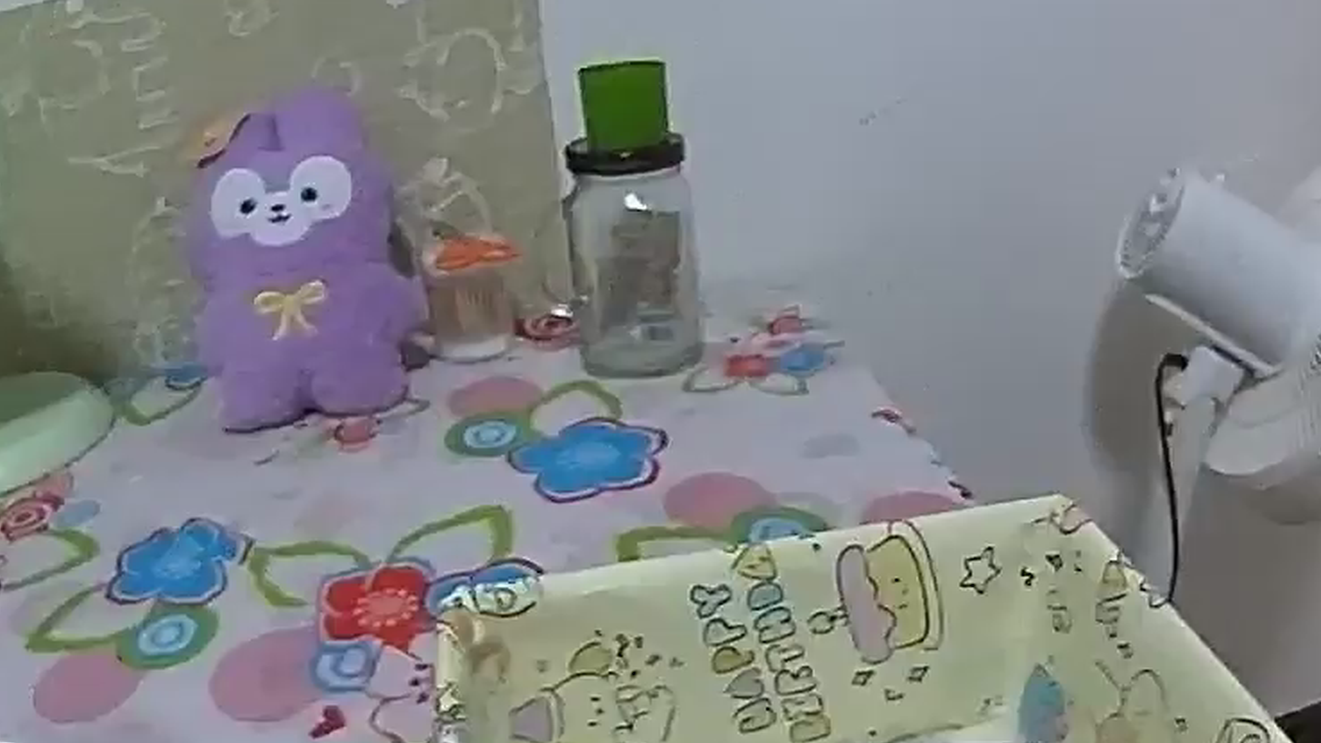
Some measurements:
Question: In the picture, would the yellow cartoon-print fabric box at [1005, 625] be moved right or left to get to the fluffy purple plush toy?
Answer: Left.

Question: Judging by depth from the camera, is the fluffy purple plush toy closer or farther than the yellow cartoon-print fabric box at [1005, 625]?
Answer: Farther.

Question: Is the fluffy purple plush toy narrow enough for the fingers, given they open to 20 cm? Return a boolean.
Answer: True

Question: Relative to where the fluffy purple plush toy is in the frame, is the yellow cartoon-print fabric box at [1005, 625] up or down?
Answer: Down.

